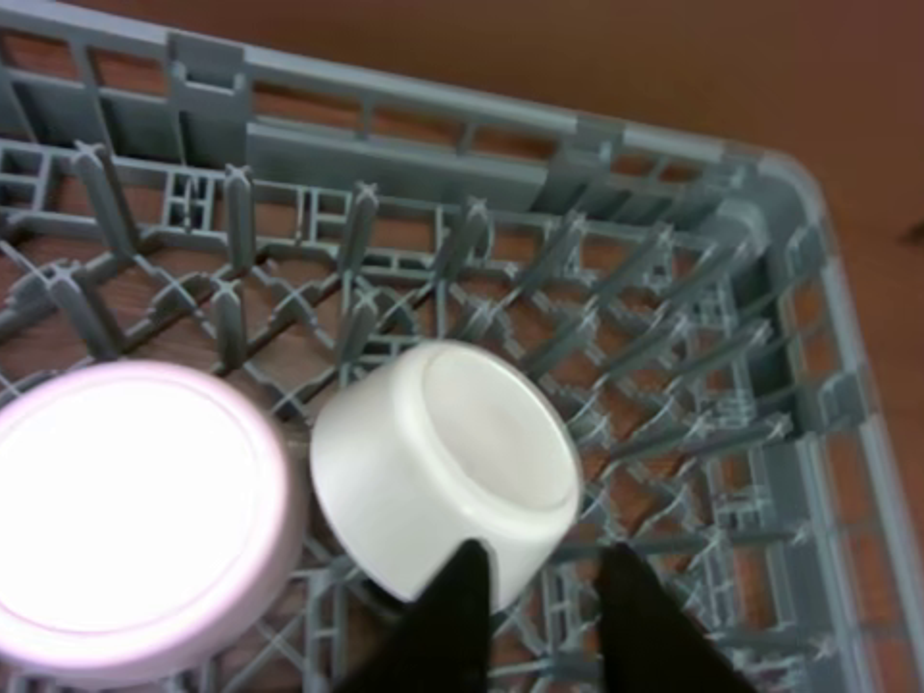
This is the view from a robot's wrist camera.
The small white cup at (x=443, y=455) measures 0.100 m across.
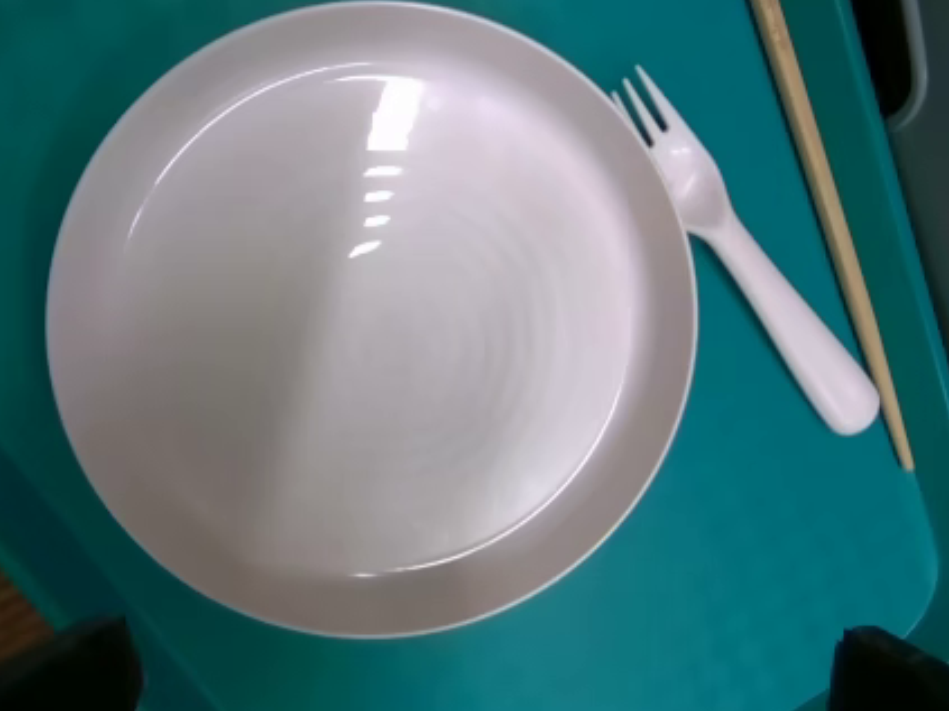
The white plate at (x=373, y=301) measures 0.183 m across.
